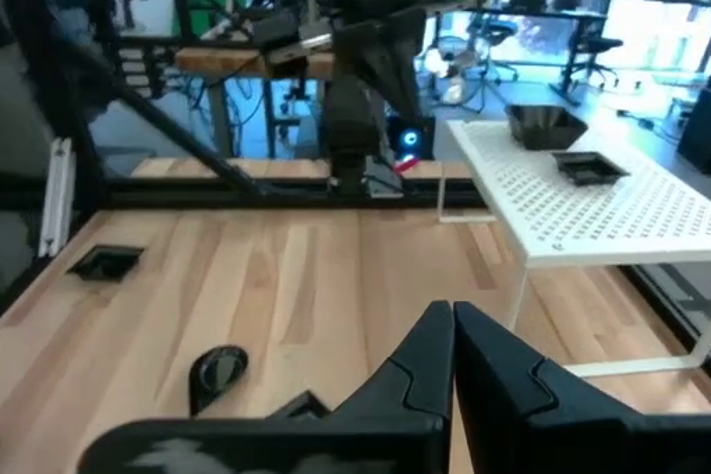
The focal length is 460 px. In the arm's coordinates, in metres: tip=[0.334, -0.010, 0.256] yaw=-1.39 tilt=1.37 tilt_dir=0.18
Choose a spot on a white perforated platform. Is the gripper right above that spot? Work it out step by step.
White perforated platform: pixel (641, 220)
Spot straight below the gripper: below the image
Offset right in the image ≈ 0.197 m
Offset up in the image ≈ 0.280 m
Image right, in the arm's axes = (cos(yaw), sin(yaw)) = (cos(-1.39), sin(-1.39)) = (0.180, -0.984)
Image up, in the arm's axes = (-sin(yaw), cos(yaw)) = (0.984, 0.180)
Move = offset right × image right + offset up × image up = 0.197 × (0.180, -0.984) + 0.280 × (0.984, 0.180) = (0.311, -0.143) m
New position = tip + move = (0.334, -0.010) + (0.311, -0.143) = (0.645, -0.153) m
Length of the move = √(0.311² + (-0.143)²) = 0.342 m
Lined up (within 0.02 m)? 0.342 ≥ 0.02, so no
